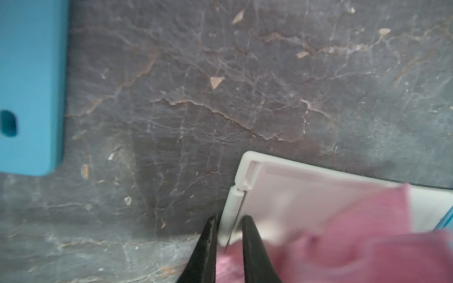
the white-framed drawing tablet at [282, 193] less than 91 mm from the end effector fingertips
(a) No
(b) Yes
b
